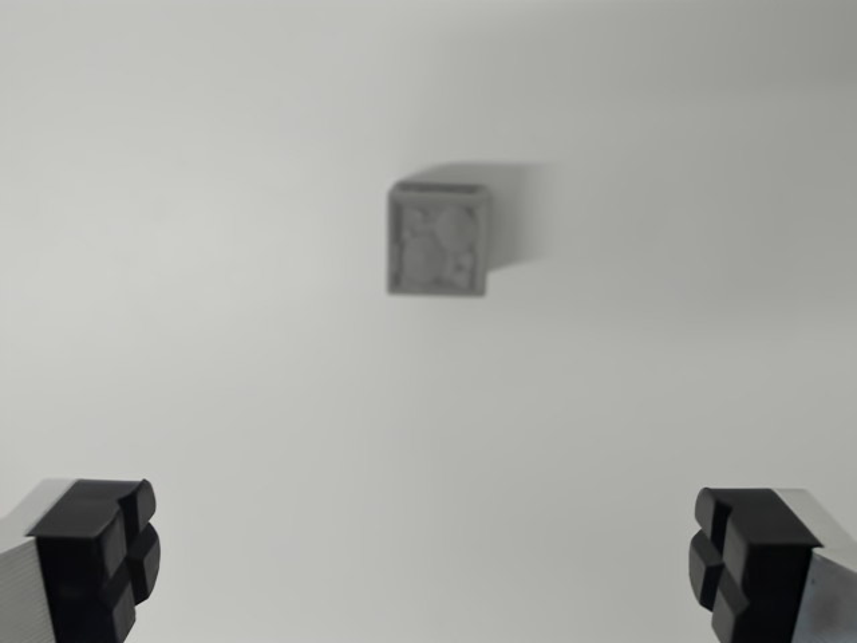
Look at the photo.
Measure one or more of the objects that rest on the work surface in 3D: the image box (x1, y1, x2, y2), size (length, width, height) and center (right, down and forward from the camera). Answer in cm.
- gray cube: [388, 182, 490, 296], [5.5, 5.2, 5.2], [0.6, -4.9, 38.0] cm

